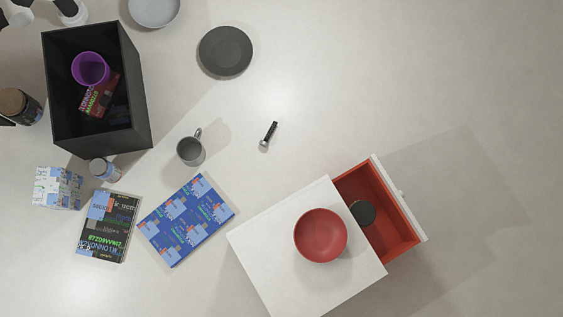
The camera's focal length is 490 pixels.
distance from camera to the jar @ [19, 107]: 4.4 ft
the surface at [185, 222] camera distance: 4.5 ft
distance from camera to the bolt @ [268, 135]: 4.7 ft
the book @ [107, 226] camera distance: 4.5 ft
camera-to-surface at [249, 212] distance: 4.6 ft
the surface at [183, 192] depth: 4.6 ft
